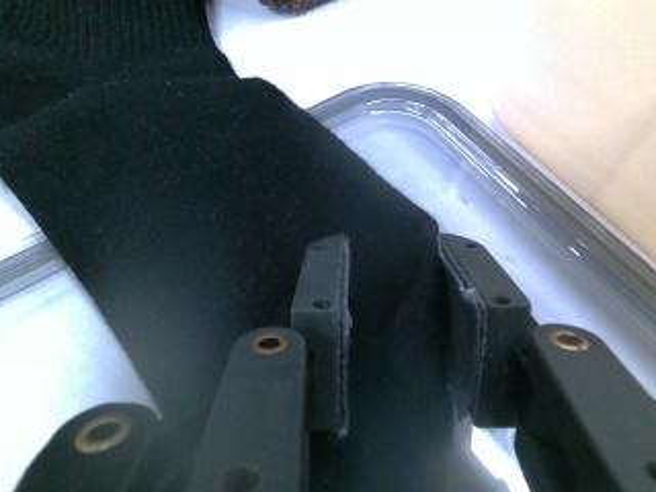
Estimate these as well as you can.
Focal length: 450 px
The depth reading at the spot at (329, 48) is 17 cm.
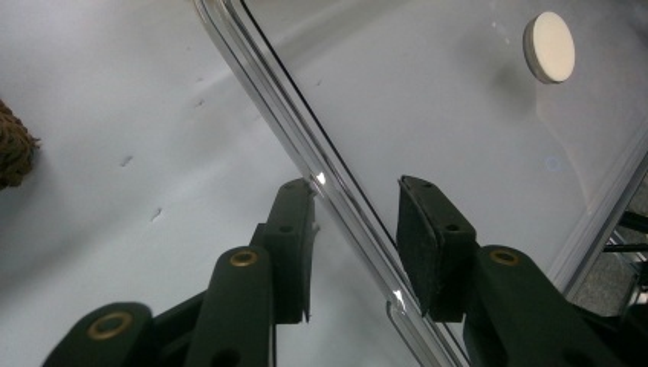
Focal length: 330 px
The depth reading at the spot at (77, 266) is 11 cm.
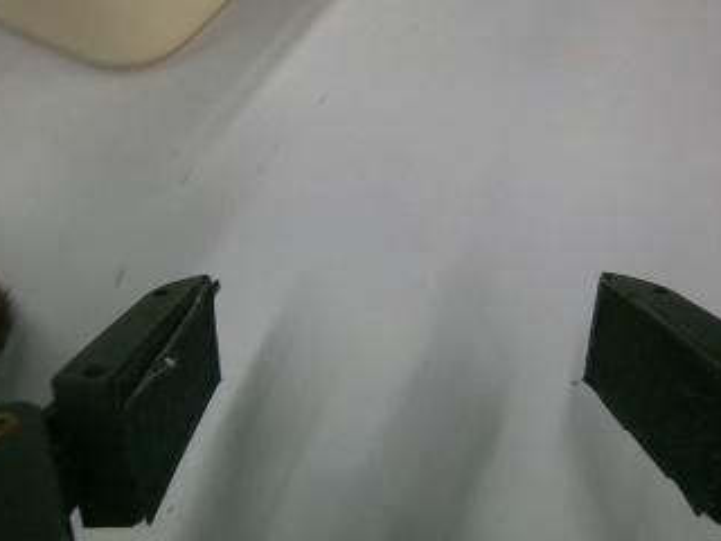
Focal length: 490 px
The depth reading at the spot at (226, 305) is 13 cm.
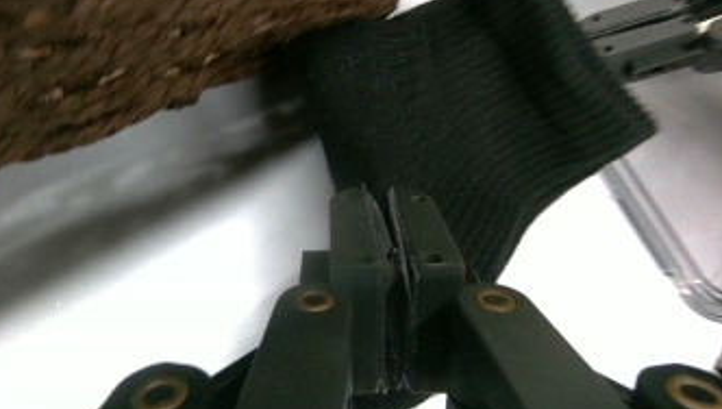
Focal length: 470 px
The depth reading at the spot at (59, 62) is 9 cm.
